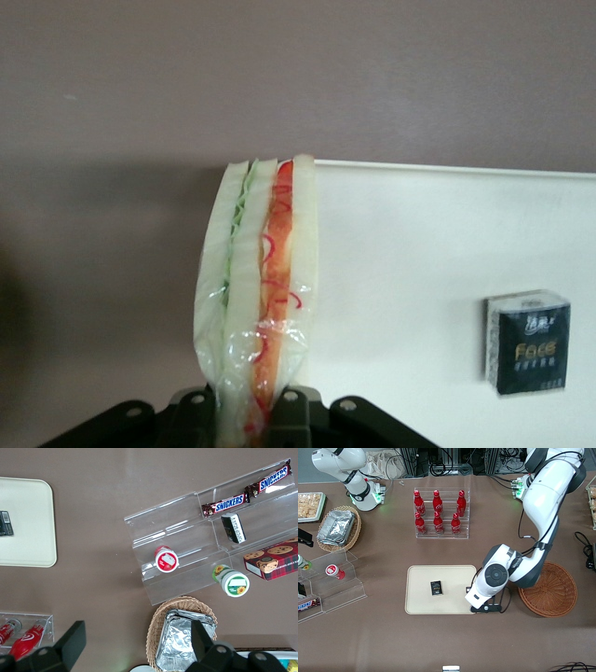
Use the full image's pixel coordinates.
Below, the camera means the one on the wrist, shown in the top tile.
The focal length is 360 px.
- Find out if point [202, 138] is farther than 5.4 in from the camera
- Yes
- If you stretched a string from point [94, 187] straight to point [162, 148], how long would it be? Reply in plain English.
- Estimated: 2.2 in.
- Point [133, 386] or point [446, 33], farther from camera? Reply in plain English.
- Point [133, 386] is further.
